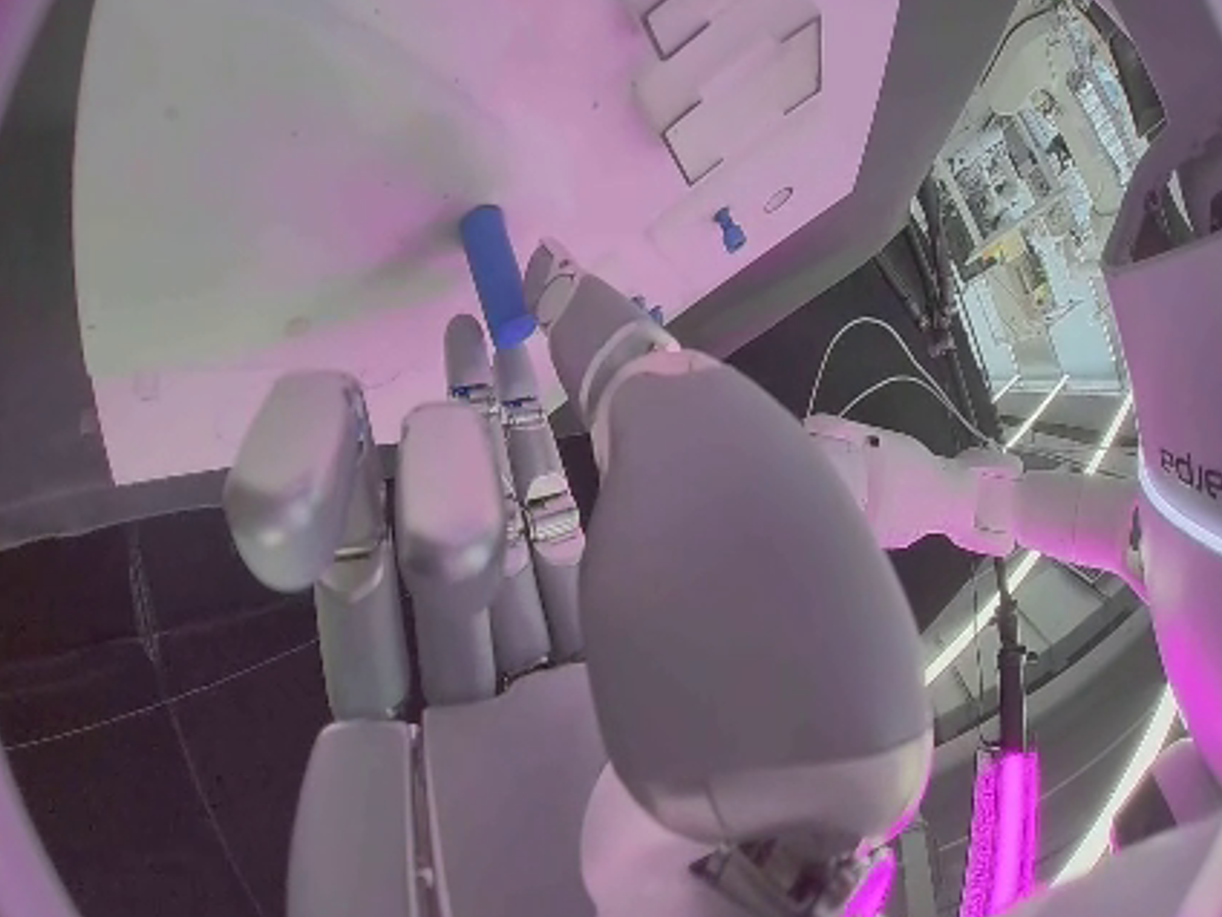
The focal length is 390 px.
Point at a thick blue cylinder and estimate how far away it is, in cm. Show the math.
Pixel: (485, 240)
Edges: (476, 210), (518, 345)
Apparent span = √((518 - 476)² + (345 - 210)²) = 141 px
Physical span ≈ 4.5 cm
Depth = focal length × physical span / apparent span = 390 × 4.5 / 141 = 12.4 cm
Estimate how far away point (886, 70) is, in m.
0.159
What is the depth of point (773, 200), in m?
0.237
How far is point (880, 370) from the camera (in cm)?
66.0
